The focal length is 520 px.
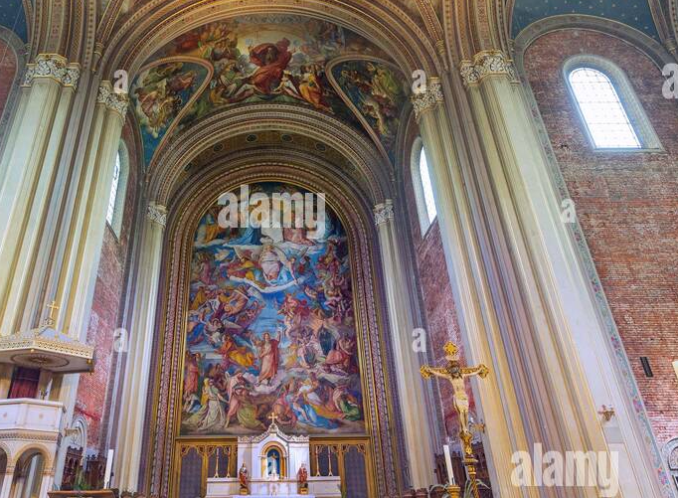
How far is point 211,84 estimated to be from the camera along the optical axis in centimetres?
1633

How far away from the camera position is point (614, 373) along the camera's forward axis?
901 centimetres

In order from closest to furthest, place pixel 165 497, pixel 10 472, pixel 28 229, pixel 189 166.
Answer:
pixel 10 472 → pixel 28 229 → pixel 165 497 → pixel 189 166

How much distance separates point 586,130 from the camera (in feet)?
39.2

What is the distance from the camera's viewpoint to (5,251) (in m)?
8.27

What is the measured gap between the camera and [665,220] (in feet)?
36.0

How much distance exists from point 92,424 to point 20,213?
235 inches

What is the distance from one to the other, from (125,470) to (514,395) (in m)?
10.2

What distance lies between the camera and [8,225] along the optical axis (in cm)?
843

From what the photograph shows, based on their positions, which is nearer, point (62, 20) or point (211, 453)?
point (62, 20)

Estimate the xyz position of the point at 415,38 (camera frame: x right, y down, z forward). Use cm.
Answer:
(175, -524, 1329)

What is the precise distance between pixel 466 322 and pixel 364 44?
8842mm

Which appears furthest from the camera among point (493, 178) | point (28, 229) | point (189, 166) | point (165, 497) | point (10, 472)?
point (189, 166)

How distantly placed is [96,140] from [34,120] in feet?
4.76

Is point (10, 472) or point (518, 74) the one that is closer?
point (10, 472)

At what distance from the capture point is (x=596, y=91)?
1279 centimetres

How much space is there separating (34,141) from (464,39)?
970 cm

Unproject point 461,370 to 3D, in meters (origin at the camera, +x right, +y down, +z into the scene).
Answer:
(1.36, 1.41, 6.21)

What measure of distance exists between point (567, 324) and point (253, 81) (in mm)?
12310

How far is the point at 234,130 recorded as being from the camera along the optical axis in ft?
59.7

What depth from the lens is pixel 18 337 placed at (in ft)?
23.9

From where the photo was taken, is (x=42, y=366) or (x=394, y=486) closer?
(x=42, y=366)

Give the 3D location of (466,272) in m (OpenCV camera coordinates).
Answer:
(2.42, 0.48, 10.65)
